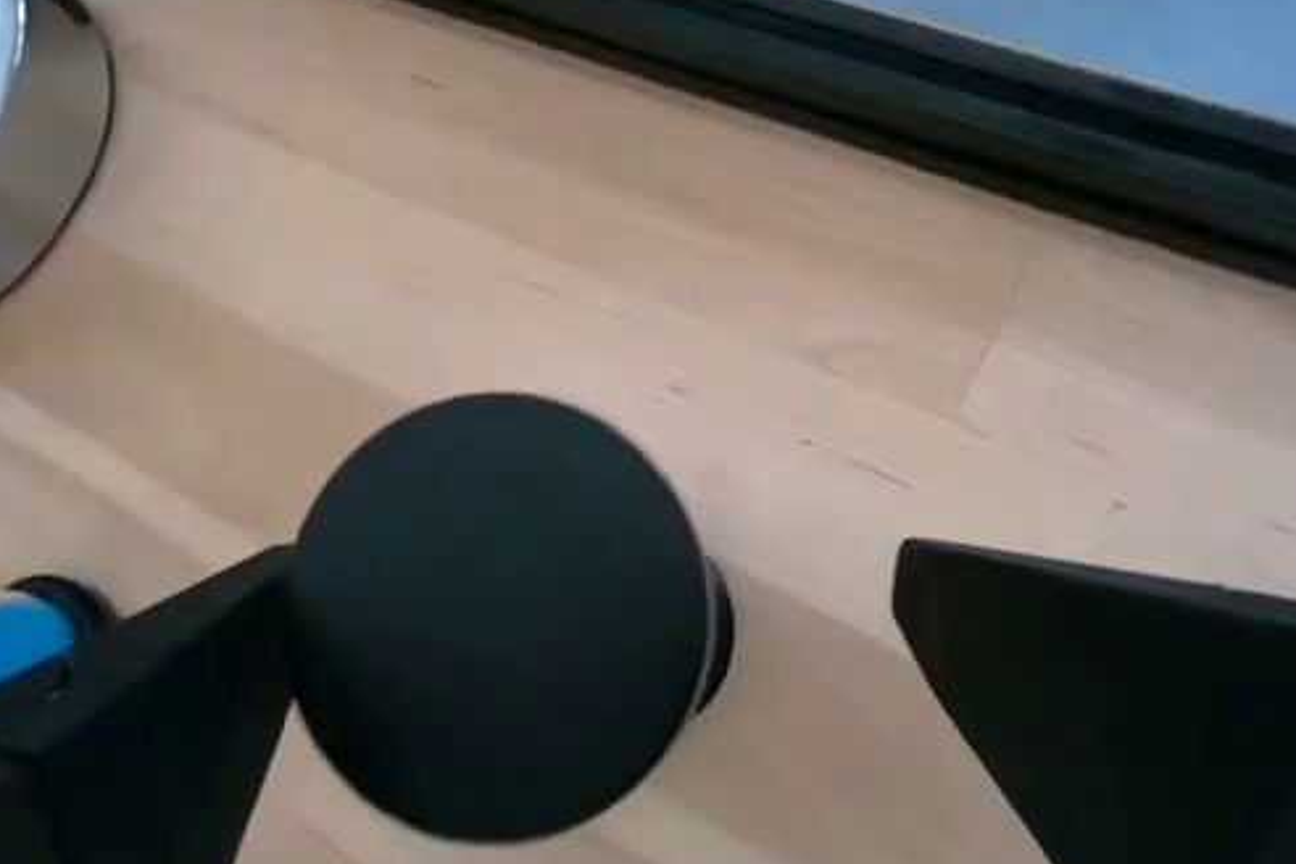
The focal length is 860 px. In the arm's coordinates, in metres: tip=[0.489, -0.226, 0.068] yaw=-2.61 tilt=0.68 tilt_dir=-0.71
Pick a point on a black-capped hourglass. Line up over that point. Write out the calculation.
Black-capped hourglass: pixel (499, 657)
Where the gripper would land: (617, 582)
Offset right in the image ≈ -0.010 m
Offset up in the image ≈ -0.011 m
Image right, in the arm's axes = (cos(yaw), sin(yaw)) = (cos(-2.61), sin(-2.61)) = (-0.862, -0.507)
Image up, in the arm's axes = (-sin(yaw), cos(yaw)) = (0.507, -0.862)
Move = offset right · image right + offset up · image up = -0.010 · (-0.862, -0.507) + (-0.011) · (0.507, -0.862) = (0.003, 0.015) m
New position = tip + move = (0.489, -0.226) + (0.003, 0.015) = (0.492, -0.211) m
Distance to move = √(0.003² + 0.015²) = 0.015 m
Already lined up (within 0.02 m)? 0.015 < 0.02, so yes
